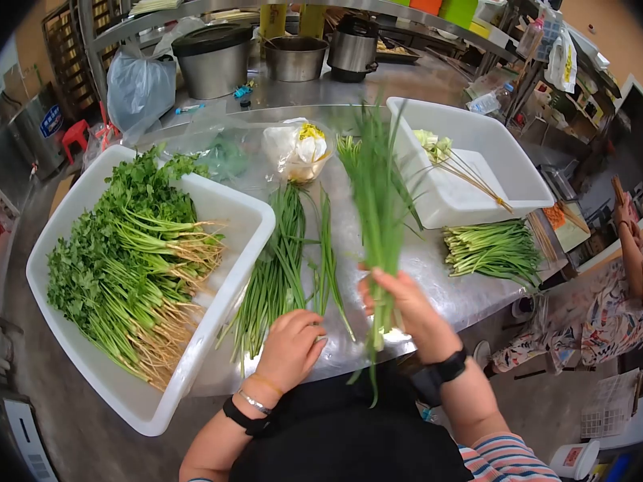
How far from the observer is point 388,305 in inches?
13.35

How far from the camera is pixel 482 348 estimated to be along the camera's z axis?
1035 mm

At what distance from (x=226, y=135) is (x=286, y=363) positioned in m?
0.510

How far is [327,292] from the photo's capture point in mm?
457

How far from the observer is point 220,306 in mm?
275

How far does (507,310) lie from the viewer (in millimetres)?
1197

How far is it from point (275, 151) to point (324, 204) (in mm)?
164

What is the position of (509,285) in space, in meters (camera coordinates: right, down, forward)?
(0.495, 0.118, 0.510)

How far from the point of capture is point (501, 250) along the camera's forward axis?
20.05 inches

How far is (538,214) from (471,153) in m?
0.360

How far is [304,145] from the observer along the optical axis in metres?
0.545

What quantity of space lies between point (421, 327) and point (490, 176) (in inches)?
27.13

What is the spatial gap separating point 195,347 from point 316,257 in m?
0.298

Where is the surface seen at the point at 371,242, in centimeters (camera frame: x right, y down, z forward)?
(7.2, 0.2, 35.2)

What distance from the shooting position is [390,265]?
351 millimetres

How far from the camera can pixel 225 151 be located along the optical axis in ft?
1.748

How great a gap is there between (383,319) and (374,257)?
0.303ft

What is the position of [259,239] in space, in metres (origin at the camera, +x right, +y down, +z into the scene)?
(-0.084, -0.001, 0.330)
